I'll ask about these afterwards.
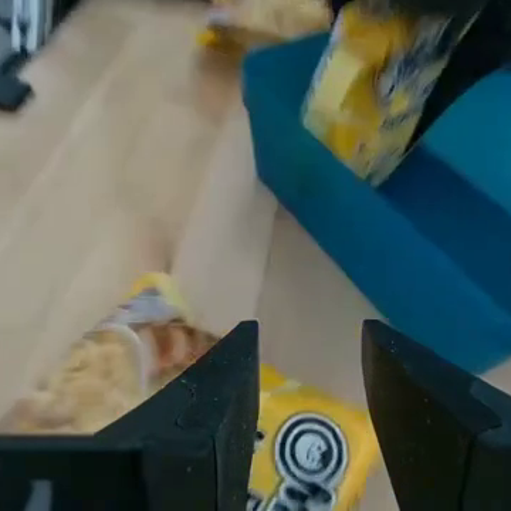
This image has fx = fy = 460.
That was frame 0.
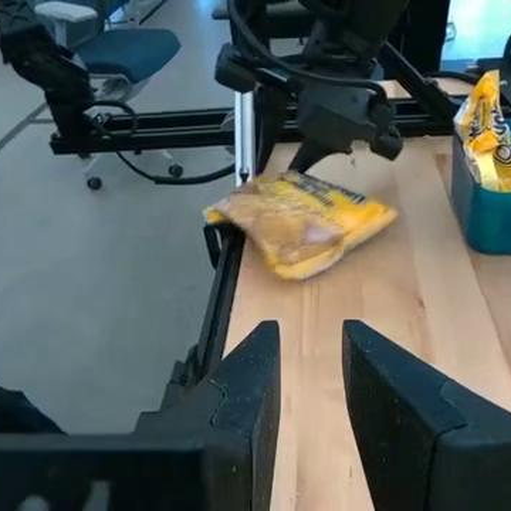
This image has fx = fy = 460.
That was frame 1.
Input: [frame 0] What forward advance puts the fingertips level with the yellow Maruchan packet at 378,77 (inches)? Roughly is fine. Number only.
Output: 4
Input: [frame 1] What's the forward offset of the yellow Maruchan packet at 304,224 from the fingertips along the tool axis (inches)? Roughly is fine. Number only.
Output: 11
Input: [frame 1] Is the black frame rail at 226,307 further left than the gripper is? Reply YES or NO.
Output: YES
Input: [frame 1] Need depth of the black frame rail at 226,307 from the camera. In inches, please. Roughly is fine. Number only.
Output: 15
